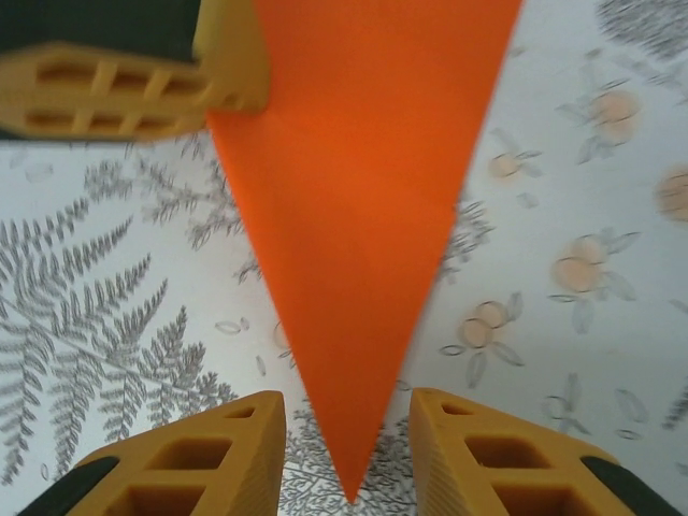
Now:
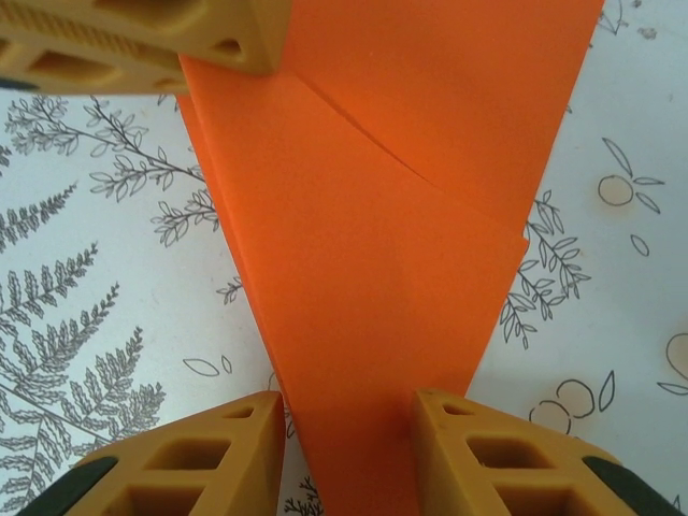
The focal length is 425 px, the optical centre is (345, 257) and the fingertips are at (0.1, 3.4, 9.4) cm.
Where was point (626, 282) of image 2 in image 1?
[519, 227]
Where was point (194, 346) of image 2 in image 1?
[221, 314]
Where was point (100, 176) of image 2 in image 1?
[148, 209]
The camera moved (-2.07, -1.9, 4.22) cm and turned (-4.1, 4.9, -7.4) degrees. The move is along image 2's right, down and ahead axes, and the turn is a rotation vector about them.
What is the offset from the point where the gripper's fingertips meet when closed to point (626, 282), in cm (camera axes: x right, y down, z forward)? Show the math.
Same point in image 1: (519, 227)
Lens distortion: small
With the camera's turn undone = (519, 227) rotated by (4.1, -4.9, 7.4) degrees = (483, 218)
Parallax in x = 483 - 626 = -143 px
Pixels from centre = 483 - 345 = 138 px
Depth = (focal length · move right - pixels from centre · move ahead) / parallax = (425 · (-2.07) - 138 · 4.22) / (-143) = (-879.75 - 582.36) / (-143) = -1462.11 / (-143) = 10.2 cm
Right of the camera = (x - centre x) · depth / focal length = (626 - 345) · 10.2 / 425 = 6.7 cm
Down from the camera = (y - centre y) · depth / focal length = (282 - 257) · 10.2 / 425 = 0.6 cm
From the fingertips = (right, down, depth) - fingertips = (6.7, 0.6, 10.2) - (0.1, 3.4, 9.4) = (6.6, -2.8, 0.8) cm
Between the fingers? no
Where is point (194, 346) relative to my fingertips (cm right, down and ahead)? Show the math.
Same point in image 1: (221, 314)
Lens distortion: small
With the camera's turn undone = (221, 314) rotated by (4.1, -4.9, 7.4) degrees = (177, 265)
Parallax in y = 265 - 346 = -81 px
Pixels from centre = 265 - 257 = 8 px
Depth = (focal length · move down - pixels from centre · move ahead) / parallax = (425 · (-1.9) - 8 · 4.22) / (-81) = (-807.5 - 33.76) / (-81) = -841.26 / (-81) = 10.4 cm
Right of the camera = (x - centre x) · depth / focal length = (194 - 345) · 10.4 / 425 = -3.7 cm
Down from the camera = (y - centre y) · depth / focal length = (346 - 257) · 10.4 / 425 = 2.2 cm
From the fingertips = (right, down, depth) - fingertips = (-3.7, 2.2, 10.4) - (0.1, 3.4, 9.4) = (-3.8, -1.2, 1.0) cm
Between the fingers? maybe
